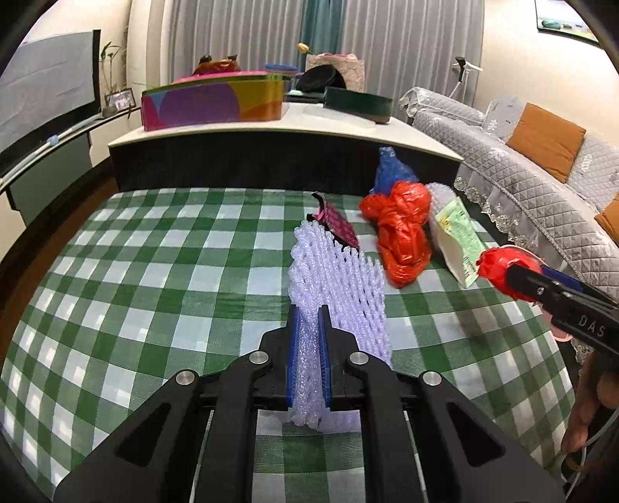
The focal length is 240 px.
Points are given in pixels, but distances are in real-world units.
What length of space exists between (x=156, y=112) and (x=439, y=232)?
1.443 feet

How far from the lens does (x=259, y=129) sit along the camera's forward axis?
0.916 feet

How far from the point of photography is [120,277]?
0.19 m

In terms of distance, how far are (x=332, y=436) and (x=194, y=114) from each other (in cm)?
41.3

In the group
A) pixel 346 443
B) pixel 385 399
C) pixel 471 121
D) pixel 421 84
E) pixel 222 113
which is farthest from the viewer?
pixel 421 84

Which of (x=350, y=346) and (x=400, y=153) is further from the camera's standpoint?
(x=400, y=153)

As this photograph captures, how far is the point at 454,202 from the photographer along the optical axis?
0.26 m

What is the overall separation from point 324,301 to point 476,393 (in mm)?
161

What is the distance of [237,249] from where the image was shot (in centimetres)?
24.6

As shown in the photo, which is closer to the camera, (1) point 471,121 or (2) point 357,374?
(2) point 357,374

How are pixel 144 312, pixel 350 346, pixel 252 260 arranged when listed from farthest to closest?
pixel 252 260 > pixel 144 312 > pixel 350 346

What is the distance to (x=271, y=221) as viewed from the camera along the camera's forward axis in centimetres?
29.1

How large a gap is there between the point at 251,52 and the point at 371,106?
1.85m

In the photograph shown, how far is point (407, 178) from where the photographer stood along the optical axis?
0.949 feet

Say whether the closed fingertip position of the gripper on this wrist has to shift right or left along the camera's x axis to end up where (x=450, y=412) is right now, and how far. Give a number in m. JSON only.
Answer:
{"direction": "right", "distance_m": 0.042}

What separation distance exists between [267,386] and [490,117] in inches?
84.95

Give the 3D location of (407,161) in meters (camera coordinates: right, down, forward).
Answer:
(0.143, -0.131, 0.307)

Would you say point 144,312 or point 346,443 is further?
point 144,312

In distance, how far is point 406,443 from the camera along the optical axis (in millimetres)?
41

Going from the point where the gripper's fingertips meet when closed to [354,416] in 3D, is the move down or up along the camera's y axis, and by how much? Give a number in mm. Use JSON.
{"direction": "down", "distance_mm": 55}

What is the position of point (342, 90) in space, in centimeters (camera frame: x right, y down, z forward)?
(6.2, -30.0, 36.4)

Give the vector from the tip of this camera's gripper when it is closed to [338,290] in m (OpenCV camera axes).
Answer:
(0.017, -0.012, 0.010)

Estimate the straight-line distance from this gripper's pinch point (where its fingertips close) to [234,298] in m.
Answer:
0.09

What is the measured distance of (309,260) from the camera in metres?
0.15

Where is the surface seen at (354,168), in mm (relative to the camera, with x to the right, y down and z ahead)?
(64, -119, 319)

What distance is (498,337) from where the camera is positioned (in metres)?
0.18

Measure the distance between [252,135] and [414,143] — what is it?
23.3 centimetres
